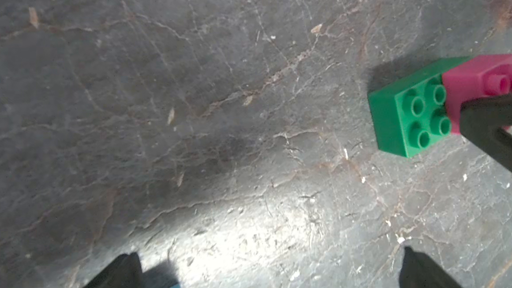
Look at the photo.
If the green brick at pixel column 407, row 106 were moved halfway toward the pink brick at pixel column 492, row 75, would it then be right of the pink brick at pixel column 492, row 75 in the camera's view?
no
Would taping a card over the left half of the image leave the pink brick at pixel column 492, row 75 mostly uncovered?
yes
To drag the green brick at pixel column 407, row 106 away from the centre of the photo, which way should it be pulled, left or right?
right
